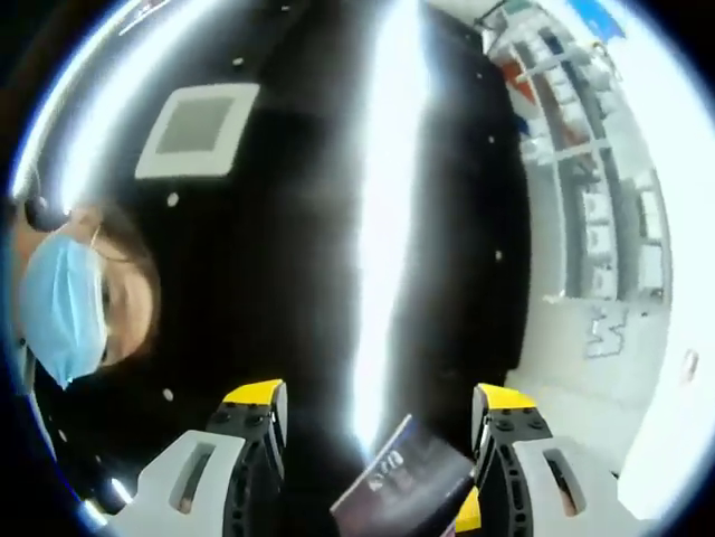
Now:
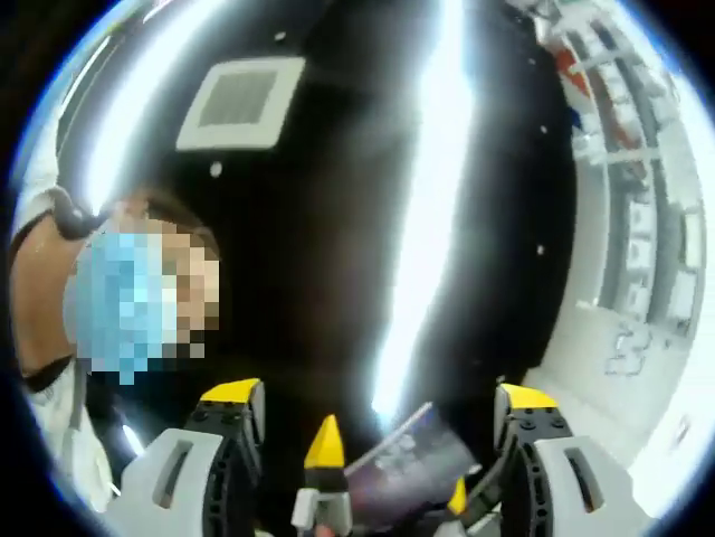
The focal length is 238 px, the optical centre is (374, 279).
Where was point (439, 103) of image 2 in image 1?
[388, 121]
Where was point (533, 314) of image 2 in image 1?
[501, 318]
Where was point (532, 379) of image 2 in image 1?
[511, 381]
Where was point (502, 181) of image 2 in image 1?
[454, 192]
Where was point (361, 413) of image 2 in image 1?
[339, 438]
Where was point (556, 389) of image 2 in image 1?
[537, 387]
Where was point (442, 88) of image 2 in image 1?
[391, 107]
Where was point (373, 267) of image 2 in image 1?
[334, 289]
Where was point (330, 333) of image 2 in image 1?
[297, 361]
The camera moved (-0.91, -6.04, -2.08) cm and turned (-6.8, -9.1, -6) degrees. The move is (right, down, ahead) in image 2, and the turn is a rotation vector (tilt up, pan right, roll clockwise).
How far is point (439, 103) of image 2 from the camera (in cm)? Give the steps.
Same point in image 1: (388, 121)
Lens distortion: too large to triangulate
Depth by eye ≈ 162.9 cm
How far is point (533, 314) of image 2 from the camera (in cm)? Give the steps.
Same point in image 1: (501, 318)
Lens distortion: too large to triangulate
Depth by eye ≈ 238.1 cm
